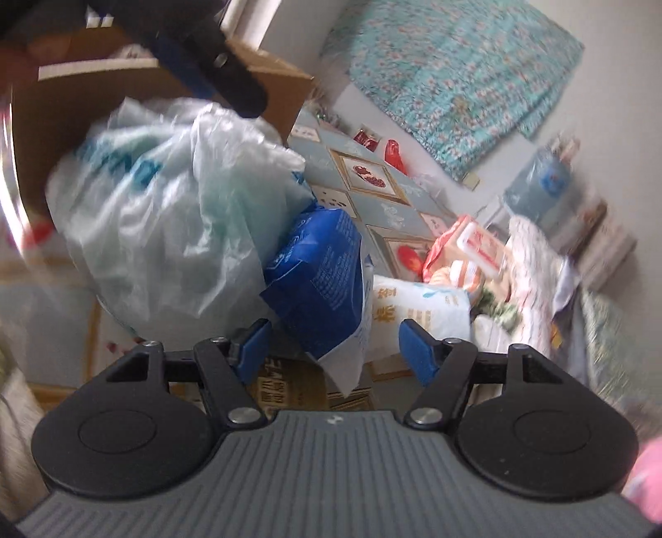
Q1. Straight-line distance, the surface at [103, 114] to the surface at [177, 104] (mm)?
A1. 73

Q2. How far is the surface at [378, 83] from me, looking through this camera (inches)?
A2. 67.7

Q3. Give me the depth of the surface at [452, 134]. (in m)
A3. 1.656

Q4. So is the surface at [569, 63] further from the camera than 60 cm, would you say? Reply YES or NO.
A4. YES

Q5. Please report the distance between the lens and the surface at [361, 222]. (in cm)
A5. 40.6

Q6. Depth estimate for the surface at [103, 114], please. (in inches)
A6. 7.5

